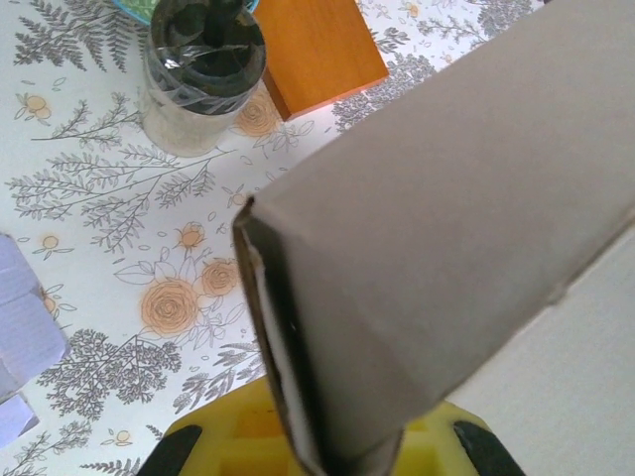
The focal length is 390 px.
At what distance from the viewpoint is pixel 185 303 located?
0.29 m

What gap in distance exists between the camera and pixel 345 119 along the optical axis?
369mm

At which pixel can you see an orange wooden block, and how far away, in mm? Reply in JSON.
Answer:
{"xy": [317, 45], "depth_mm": 342}

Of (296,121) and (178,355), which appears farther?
(296,121)

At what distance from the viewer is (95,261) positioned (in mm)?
265

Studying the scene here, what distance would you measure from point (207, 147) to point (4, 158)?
12.8 cm

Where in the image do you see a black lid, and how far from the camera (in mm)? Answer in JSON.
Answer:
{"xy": [201, 72], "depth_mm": 199}

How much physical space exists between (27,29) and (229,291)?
0.745 ft

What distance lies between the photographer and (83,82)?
27.1cm

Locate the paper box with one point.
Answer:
(446, 217)

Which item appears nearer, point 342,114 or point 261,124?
point 261,124

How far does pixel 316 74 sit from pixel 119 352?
0.888ft

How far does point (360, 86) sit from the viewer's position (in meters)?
0.36

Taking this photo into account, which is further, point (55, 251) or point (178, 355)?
point (178, 355)

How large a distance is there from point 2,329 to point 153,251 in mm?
98

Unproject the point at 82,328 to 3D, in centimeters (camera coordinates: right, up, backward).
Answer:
(-16.0, -6.1, -25.8)

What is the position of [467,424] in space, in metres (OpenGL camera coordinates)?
(0.024, -0.030, -0.062)

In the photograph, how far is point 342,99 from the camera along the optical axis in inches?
14.55

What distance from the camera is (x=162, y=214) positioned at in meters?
0.29

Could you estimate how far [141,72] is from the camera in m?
0.29
